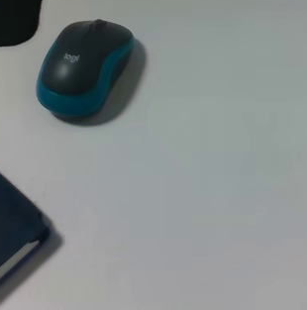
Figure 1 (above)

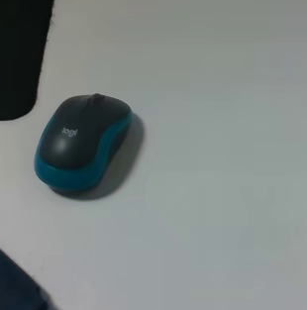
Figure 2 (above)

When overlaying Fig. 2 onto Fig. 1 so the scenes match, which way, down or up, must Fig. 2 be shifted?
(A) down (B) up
B
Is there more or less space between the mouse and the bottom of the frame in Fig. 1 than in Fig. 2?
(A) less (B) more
B
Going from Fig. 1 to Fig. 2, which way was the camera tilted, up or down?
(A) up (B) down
A
